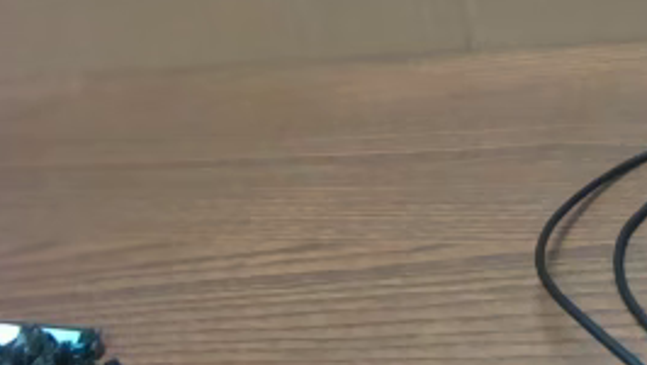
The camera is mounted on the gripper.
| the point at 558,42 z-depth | 607mm |
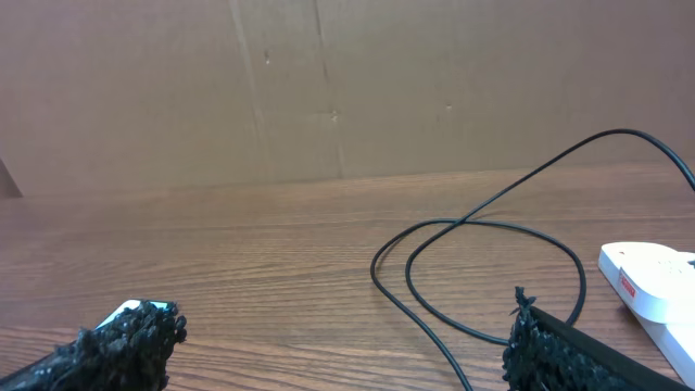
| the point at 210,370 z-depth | 312mm |
